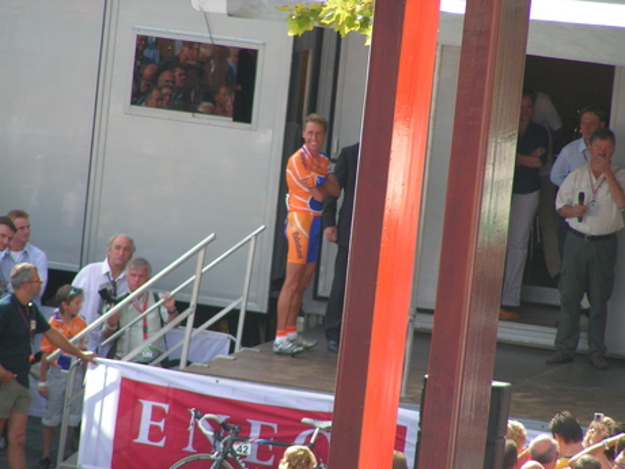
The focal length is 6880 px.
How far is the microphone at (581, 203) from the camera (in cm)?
5120.0
